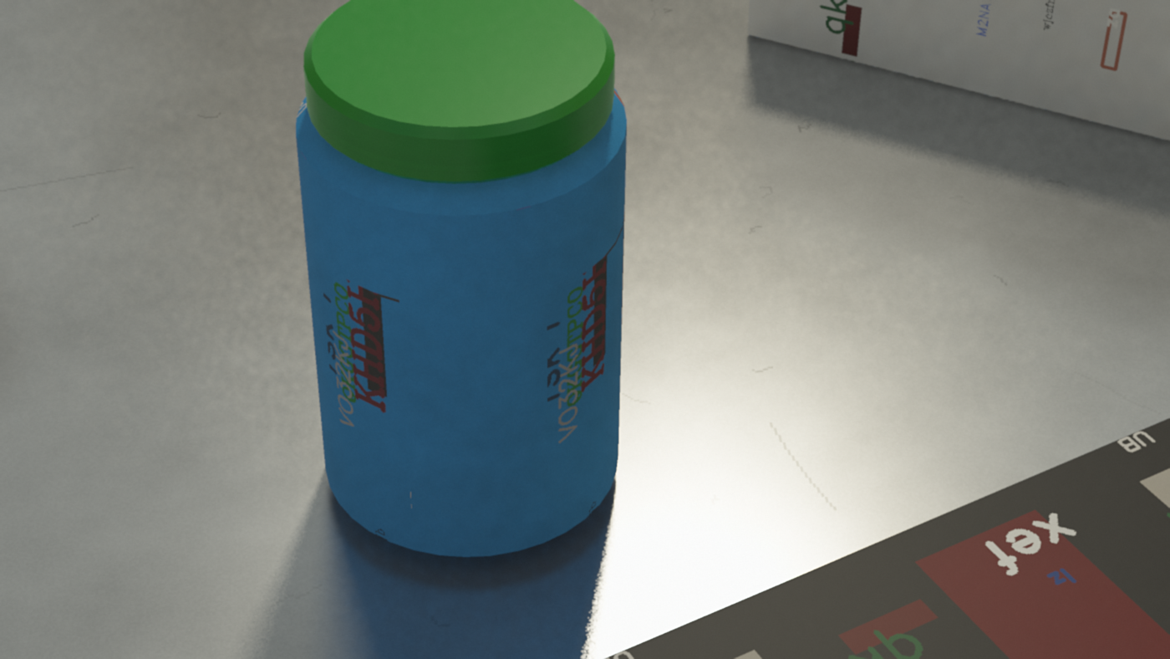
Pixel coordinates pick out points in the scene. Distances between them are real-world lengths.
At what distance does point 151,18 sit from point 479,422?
30.6 centimetres

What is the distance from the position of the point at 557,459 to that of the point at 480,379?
3.7 centimetres

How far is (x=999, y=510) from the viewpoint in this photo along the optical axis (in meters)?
0.54

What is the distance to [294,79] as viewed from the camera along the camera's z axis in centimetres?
73.5

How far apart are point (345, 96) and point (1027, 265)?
257 millimetres

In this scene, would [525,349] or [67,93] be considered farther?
[67,93]

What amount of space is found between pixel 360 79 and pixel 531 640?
145 millimetres

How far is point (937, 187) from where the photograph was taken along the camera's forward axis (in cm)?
68.7

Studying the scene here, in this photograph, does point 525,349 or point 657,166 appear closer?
point 525,349

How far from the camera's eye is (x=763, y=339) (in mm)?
626

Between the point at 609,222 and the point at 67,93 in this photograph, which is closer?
the point at 609,222

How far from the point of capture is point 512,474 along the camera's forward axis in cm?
53.2

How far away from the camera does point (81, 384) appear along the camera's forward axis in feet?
2.00

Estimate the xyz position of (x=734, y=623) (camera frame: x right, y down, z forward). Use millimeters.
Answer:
(35, 69, 509)

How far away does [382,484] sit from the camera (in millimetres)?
540

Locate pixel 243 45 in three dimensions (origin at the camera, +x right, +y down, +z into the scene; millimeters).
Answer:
(-118, -98, 751)

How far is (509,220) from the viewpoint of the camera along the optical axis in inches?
19.09

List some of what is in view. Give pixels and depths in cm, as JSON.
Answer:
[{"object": "jar", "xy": [465, 266], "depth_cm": 49.0}]
